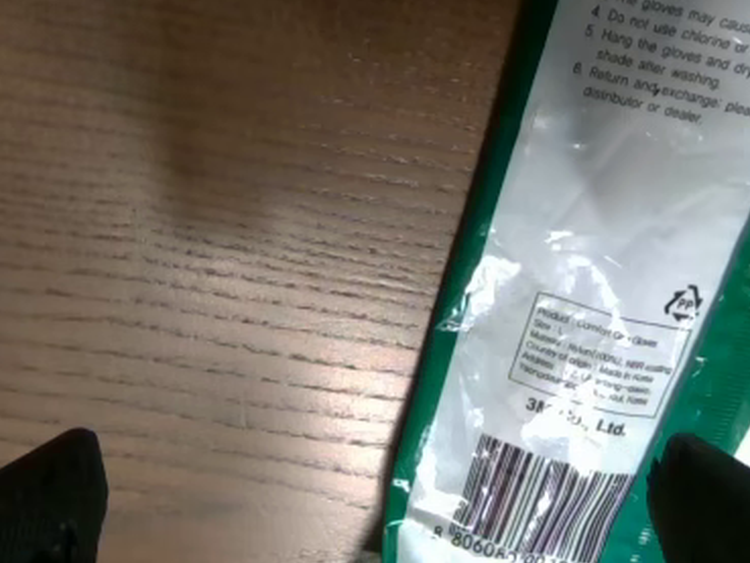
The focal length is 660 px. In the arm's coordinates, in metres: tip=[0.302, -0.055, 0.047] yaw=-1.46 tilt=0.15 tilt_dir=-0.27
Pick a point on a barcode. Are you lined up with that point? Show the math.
Barcode: pixel (539, 509)
Where the gripper would land: (356, 303)
Gap right in the picture ~ 0.043 m
Gap up in the picture ~ -0.049 m
Picture right, in the arm's axes = (cos(yaw), sin(yaw)) = (cos(-1.46), sin(-1.46)) = (0.111, -0.994)
Picture up, in the arm's axes = (-sin(yaw), cos(yaw)) = (0.994, 0.111)
Move = gap right * picture right + gap up * picture up = 0.043 * (0.111, -0.994) + (-0.049) * (0.994, 0.111) = (-0.044, -0.048) m
Goal = tip + move = (0.302, -0.055) + (-0.044, -0.048) = (0.258, -0.103) m
Distance to move = sqrt((-0.044)**2 + (-0.048)**2) = 0.065 m
Lined up (within 0.02 m)? 0.065 >= 0.02, so no
